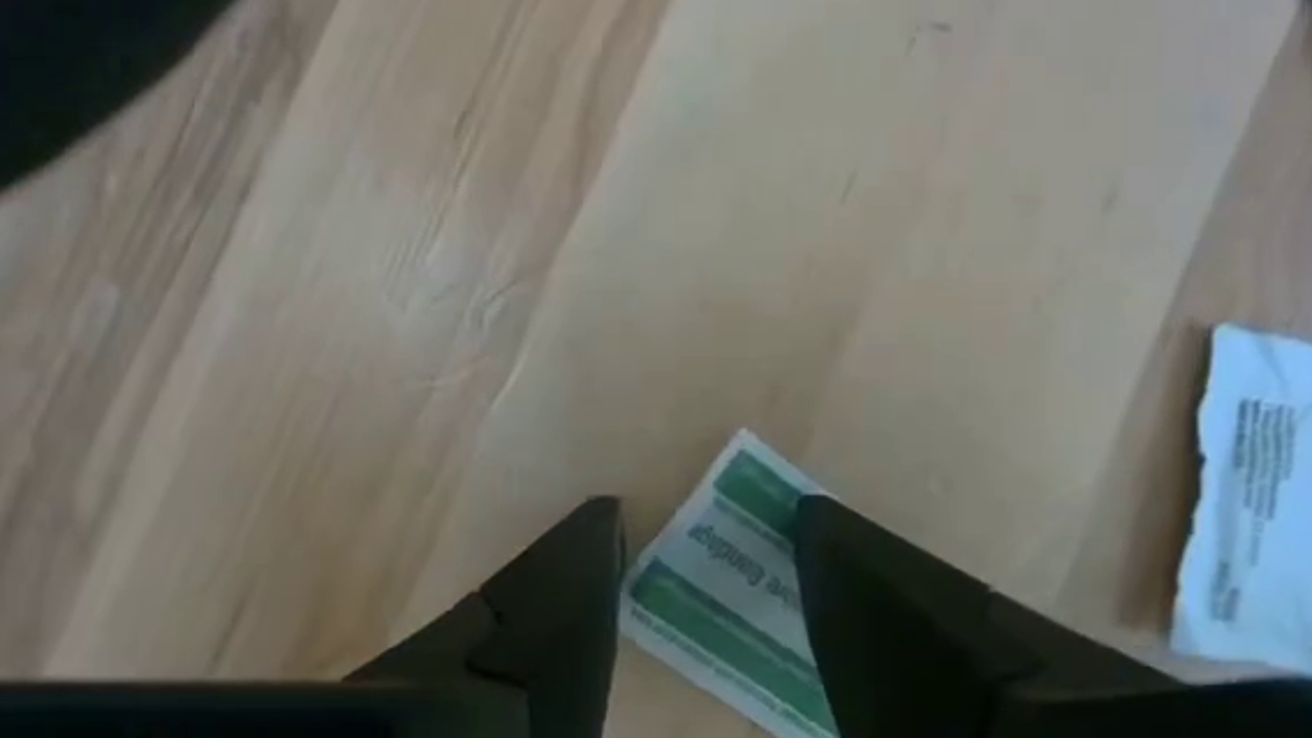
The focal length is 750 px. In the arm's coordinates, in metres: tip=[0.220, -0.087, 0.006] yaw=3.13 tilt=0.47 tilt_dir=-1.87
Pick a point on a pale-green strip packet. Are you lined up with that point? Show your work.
Pale-green strip packet: at (736, 607)
Going straight down, the gripper lands at: (712, 535)
Offset right in the image ≈ 0.001 m
Offset up in the image ≈ -0.008 m
Image right, in the arm's axes = (cos(yaw), sin(yaw)) = (cos(3.13), sin(3.13)) = (-1.000, 0.012)
Image up, in the arm's axes = (-sin(yaw), cos(yaw)) = (-0.012, -1.000)
Move = offset right × image right + offset up × image up = 0.001 × (-1.000, 0.012) + (-0.008) × (-0.012, -1.000) = (-0.001, 0.008) m
New position = tip + move = (0.220, -0.087) + (-0.001, 0.008) = (0.219, -0.079) m
Length of the move = √((-0.001)² + 0.008²) = 0.008 m
Lined up (within 0.02 m)? 0.008 < 0.02, so yes
